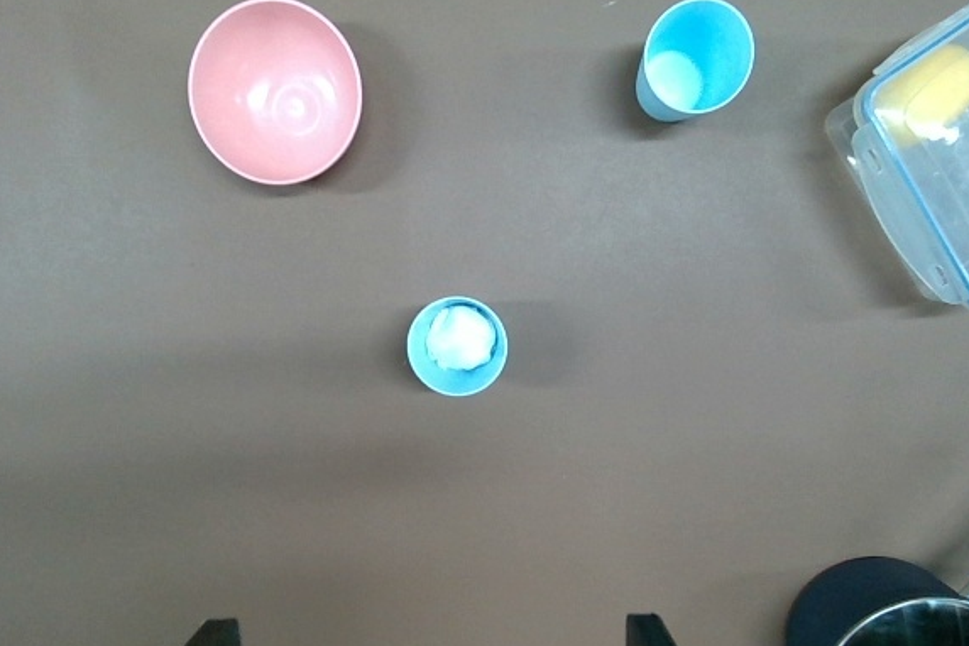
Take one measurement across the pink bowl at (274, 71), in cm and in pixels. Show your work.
Physical size ≈ 13.2 cm
Opposite edges: (188, 90), (361, 90)
Size in the image = 361 - 188 = 173 px
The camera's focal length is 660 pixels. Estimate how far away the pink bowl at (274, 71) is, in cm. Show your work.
Distance = focal length × physical size / size in the image = 660 × 13.2 / 173 = 50.4 cm
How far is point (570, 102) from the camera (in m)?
0.535
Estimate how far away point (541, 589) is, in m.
0.621
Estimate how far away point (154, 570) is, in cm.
63.4
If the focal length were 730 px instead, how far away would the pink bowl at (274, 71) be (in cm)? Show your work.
Distance = focal length × physical size / size in the image = 730 × 13.2 / 173 = 55.7 cm
